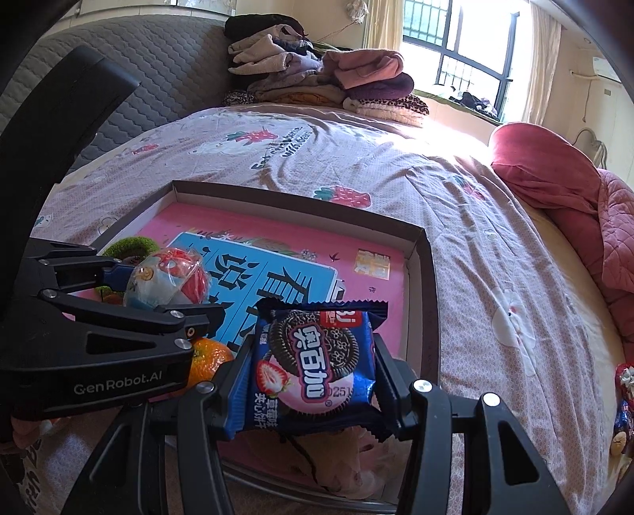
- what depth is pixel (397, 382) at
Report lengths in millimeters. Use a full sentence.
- Pixel (397, 382) sits 81 millimetres from the camera.
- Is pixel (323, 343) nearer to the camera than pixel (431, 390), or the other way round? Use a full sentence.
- Out of pixel (431, 390) and pixel (323, 343), closest to the camera is pixel (431, 390).
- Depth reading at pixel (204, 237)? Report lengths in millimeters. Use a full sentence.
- In this image, the depth of pixel (204, 237) is roughly 224 millimetres.
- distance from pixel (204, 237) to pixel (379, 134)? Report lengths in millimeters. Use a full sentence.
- A string stretched from pixel (204, 237) to pixel (379, 134) would measure 534 millimetres.
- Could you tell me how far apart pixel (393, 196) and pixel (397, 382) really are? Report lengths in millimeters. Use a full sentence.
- As the crow flies, pixel (393, 196) to pixel (397, 382) is 290 millimetres.
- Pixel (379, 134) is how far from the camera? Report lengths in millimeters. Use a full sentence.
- In camera coordinates, pixel (379, 134) has a depth of 536 millimetres.
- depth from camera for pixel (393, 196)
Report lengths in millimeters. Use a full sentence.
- The estimated depth of pixel (393, 196) from the camera is 314 millimetres.
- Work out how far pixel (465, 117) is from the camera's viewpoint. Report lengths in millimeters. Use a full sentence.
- Pixel (465, 117) is at a depth of 1765 millimetres.
